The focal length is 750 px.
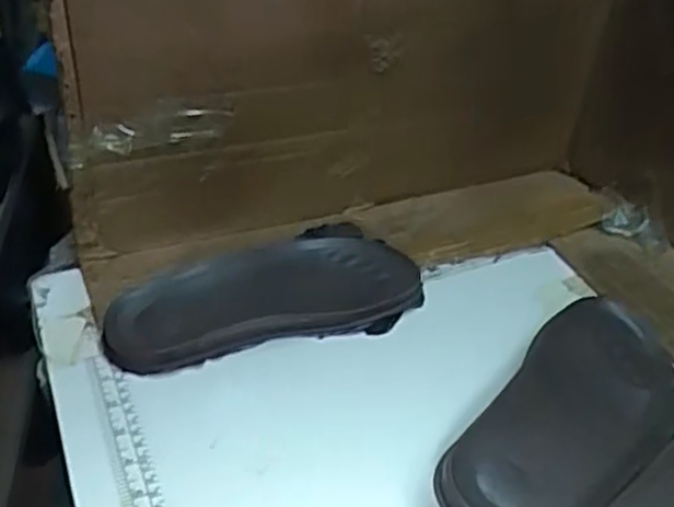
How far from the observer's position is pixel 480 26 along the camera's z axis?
2.290 feet

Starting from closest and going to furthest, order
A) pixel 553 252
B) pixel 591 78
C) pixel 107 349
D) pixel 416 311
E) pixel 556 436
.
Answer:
pixel 556 436 < pixel 107 349 < pixel 416 311 < pixel 553 252 < pixel 591 78

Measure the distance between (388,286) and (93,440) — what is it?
0.842ft

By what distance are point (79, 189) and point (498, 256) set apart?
1.178 ft

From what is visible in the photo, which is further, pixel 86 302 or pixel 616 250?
pixel 616 250

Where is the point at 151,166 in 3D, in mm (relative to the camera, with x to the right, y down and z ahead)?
(-151, -70, 609)

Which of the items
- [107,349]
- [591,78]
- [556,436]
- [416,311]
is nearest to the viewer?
[556,436]

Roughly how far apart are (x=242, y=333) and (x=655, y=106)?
19.79 inches

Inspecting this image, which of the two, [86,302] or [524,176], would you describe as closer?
[86,302]

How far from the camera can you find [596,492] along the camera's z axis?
1.463ft

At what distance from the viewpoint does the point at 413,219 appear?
69.3cm

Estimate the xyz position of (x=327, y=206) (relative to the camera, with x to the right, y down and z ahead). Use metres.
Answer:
(-0.009, -0.043, 0.682)

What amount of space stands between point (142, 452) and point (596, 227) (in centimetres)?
45.4

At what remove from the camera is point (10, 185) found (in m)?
0.879

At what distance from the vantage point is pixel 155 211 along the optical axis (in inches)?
24.25

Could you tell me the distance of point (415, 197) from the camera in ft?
2.317

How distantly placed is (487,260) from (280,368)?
0.720 feet

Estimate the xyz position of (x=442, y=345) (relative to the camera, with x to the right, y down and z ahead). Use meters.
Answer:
(0.084, 0.073, 0.603)

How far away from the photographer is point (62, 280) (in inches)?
23.41

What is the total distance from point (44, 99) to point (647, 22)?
0.747 metres

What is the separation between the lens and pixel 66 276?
0.598 m

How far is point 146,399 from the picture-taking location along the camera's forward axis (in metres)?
0.515

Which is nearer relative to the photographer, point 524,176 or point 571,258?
point 571,258
